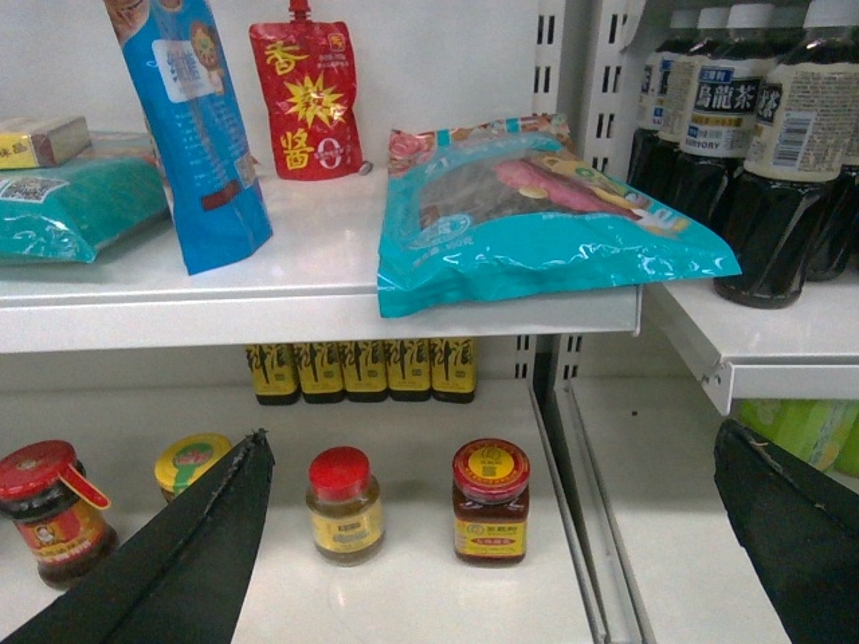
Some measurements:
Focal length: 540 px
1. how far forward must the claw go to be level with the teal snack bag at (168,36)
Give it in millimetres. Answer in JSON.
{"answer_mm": 291}
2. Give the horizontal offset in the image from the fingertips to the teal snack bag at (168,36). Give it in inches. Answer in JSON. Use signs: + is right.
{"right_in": -7}
